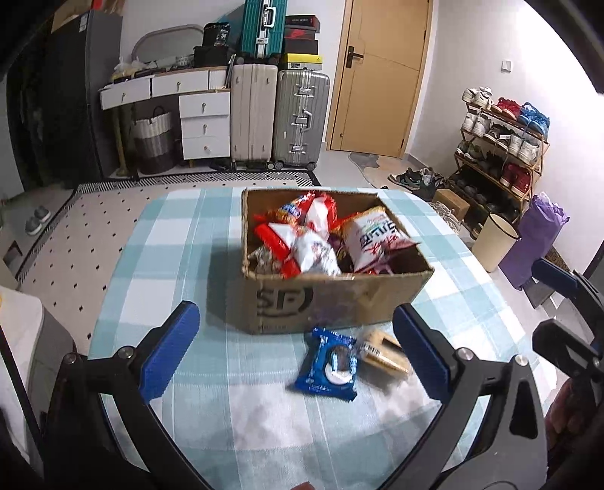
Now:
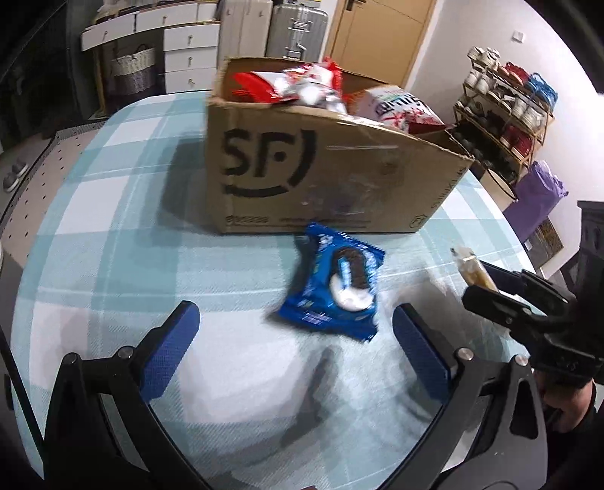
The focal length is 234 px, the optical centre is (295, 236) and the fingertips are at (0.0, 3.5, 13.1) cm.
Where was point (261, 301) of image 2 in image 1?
[282, 378]
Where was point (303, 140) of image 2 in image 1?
[305, 292]
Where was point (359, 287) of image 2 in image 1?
[343, 369]
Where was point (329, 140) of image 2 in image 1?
[321, 289]
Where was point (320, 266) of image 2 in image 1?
[319, 358]
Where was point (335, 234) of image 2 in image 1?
[330, 334]
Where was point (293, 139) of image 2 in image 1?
[298, 292]
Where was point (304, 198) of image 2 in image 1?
[309, 315]
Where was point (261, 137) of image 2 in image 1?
[278, 291]
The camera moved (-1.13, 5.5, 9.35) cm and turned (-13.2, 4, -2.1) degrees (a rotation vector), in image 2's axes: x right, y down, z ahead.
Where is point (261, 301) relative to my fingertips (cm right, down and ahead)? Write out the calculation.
In image 1: (282, 378)
Lens distortion: too large to triangulate
Estimated depth ~ 15.8 cm
Right of the camera = (x - centre x) * depth / focal length = (261 - 295) * 15.8 / 234 = -2.3 cm
Down from the camera = (y - centre y) * depth / focal length = (301 - 236) * 15.8 / 234 = 4.4 cm
Offset = (right, down, depth) - fingertips = (-2.3, 4.4, 15.8) - (0.0, 3.5, 13.1) = (-2.3, 0.9, 2.7) cm
Between the fingers? no
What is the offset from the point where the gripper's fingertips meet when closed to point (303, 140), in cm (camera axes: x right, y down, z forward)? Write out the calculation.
In image 1: (305, 292)
Lens distortion: too large to triangulate
Estimated depth ~ 12.3 cm
Right of the camera ~ 0.5 cm
Down from the camera ~ -5.4 cm
Offset = (right, down, depth) - fingertips = (0.5, -5.4, 12.3) - (0.0, 3.5, 13.1) = (0.5, -8.9, -0.8) cm
Between the fingers? no
